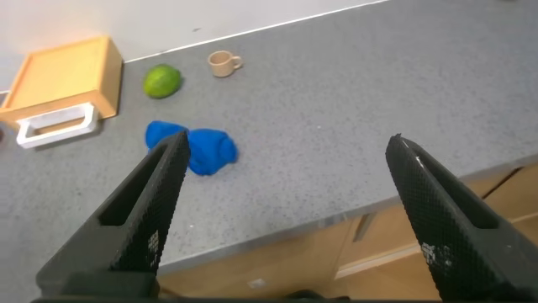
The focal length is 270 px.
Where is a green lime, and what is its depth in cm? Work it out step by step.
Pixel: (163, 76)
Edges: (144, 81), (181, 81)
Apparent size = 181 − 144 = 37 px
True size ≈ 7.7 cm
Distance = focal length × true size ÷ apparent size = 270 × 7.7 ÷ 37 = 56.2 cm
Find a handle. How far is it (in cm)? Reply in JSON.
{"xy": [82, 110], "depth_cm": 55.9}
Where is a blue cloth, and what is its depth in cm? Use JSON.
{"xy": [213, 150], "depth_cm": 46.0}
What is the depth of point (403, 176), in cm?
11.2
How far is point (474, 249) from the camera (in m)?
0.071
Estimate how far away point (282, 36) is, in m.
0.712
